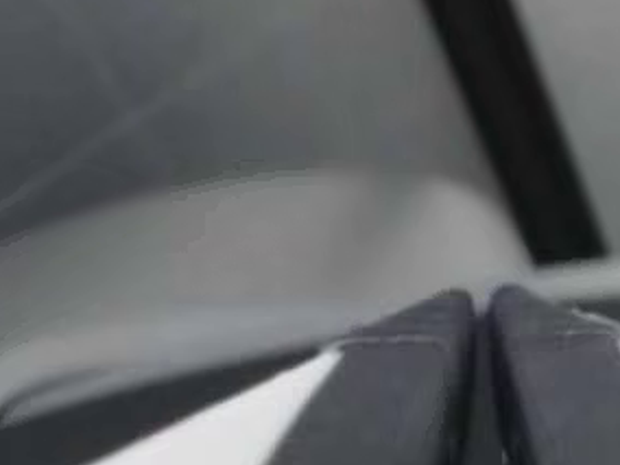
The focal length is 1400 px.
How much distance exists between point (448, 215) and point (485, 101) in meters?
0.12

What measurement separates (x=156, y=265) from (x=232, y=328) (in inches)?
2.02

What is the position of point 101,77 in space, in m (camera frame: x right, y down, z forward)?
(-0.051, -0.038, 0.352)

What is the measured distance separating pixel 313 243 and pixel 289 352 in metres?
0.06

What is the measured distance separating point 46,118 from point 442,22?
11.1cm

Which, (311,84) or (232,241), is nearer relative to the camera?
(232,241)

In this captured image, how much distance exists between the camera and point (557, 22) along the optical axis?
40.5 cm

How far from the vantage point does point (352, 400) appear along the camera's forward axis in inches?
3.41

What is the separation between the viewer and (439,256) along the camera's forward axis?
0.27 metres

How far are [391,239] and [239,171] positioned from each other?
11.0 cm

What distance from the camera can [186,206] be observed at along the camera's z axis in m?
0.32

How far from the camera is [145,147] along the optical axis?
366 mm

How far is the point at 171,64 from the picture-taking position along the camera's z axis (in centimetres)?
35.9

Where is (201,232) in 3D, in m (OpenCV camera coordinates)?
(-0.023, 0.000, 0.303)

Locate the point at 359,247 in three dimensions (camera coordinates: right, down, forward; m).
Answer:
(0.010, 0.003, 0.279)

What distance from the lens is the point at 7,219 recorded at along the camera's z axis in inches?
14.01

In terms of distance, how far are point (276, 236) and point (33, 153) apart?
0.09 m

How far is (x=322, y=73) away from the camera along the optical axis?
38.2 cm

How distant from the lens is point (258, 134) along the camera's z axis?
380 mm
